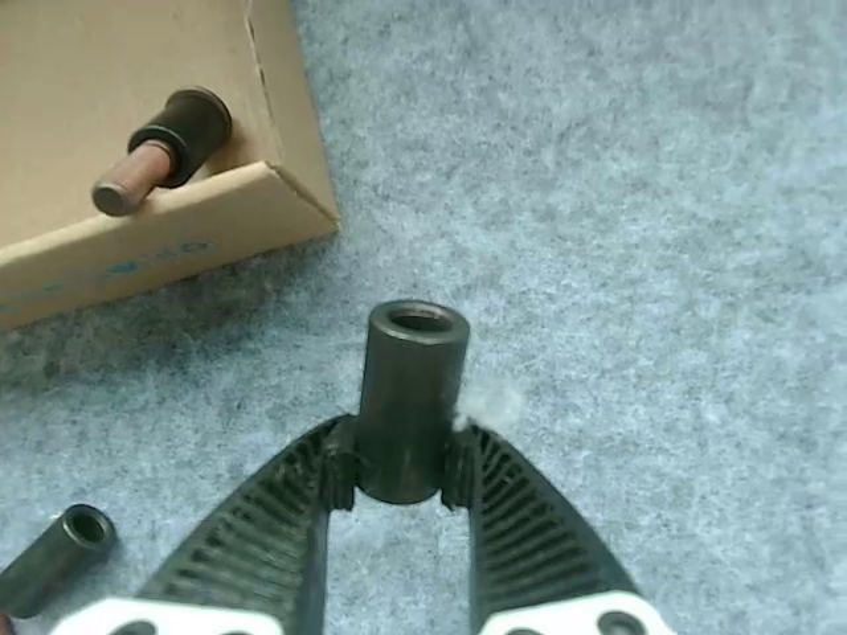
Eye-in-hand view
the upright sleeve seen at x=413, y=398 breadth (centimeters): 1.9
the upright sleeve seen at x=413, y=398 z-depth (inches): 4.4
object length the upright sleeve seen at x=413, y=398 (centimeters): 4.2
